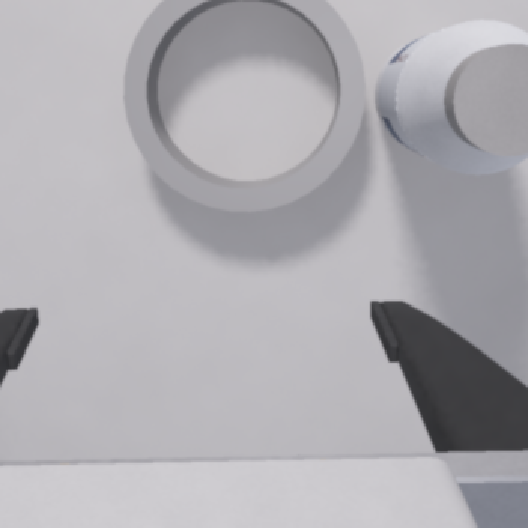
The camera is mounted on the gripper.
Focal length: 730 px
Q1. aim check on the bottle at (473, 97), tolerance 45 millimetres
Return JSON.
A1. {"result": false}

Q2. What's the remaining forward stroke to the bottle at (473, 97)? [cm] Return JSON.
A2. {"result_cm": 4.3}

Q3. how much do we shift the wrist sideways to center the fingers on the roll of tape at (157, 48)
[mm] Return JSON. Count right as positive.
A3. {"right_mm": -21}

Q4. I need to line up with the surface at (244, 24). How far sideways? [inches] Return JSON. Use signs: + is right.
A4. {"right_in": 0.6}

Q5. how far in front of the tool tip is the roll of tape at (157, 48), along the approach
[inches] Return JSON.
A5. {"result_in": 5.6}

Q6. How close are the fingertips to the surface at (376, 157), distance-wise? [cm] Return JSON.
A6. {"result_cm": 16.3}

